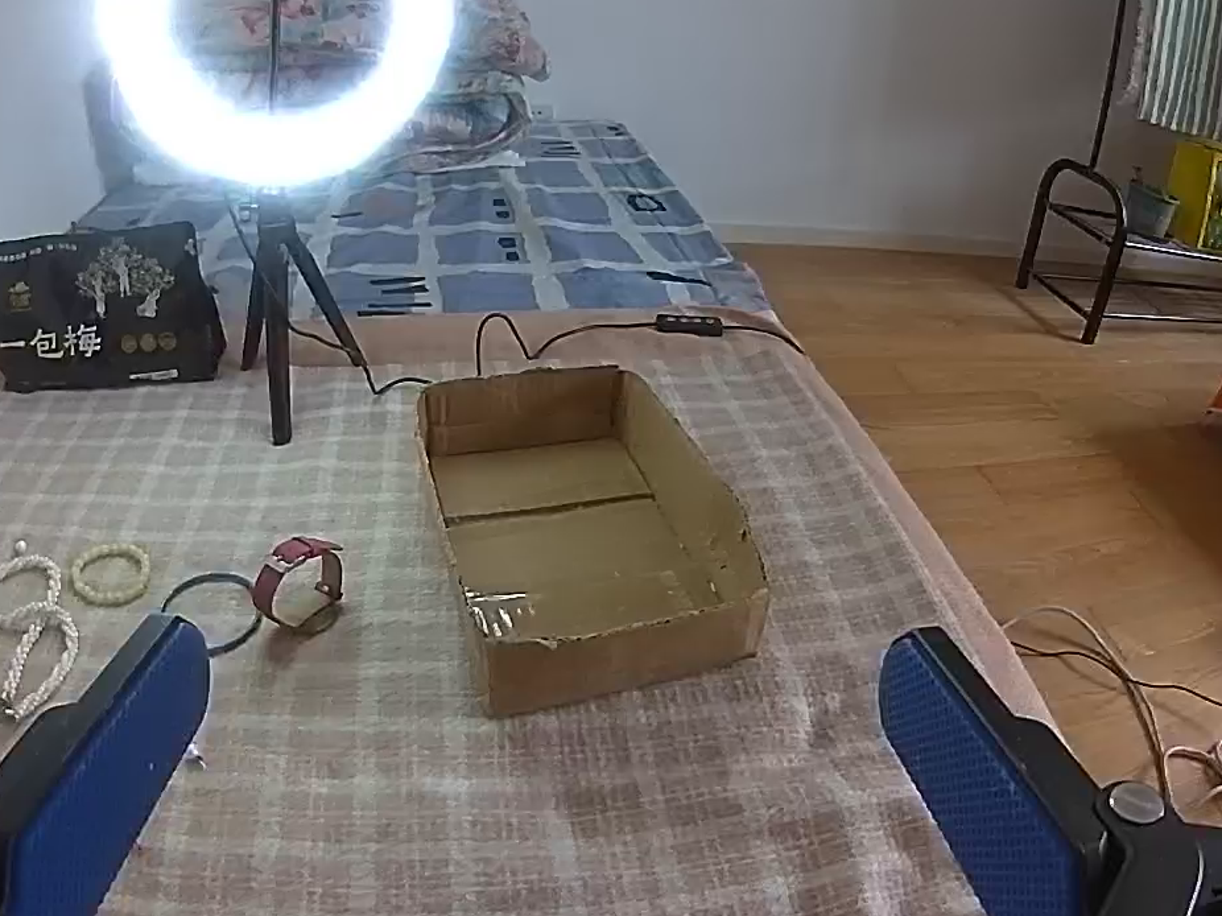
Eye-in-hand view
Which side of the photo, bottom or top, should a crop start from so that the red-strapped watch at 300,548 disappears before the black tripod at 277,250?
Bottom

Which side of the image centre has room free of the black bag at 86,309, left or right?
Right

Using the usual image convention with the origin at the top-left corner, which has a smaller row index: the red-strapped watch at 300,548 or the black tripod at 277,250?
The black tripod

For the black tripod at 277,250 to be deleted by the crop, which half of the frame should be trimmed off, left or right?
Left

In photo terms, if a rope tied to the black bag at 86,309 is pulled rightwards, does the black bag at 86,309 move away from the centre or toward the centre?
Toward the centre

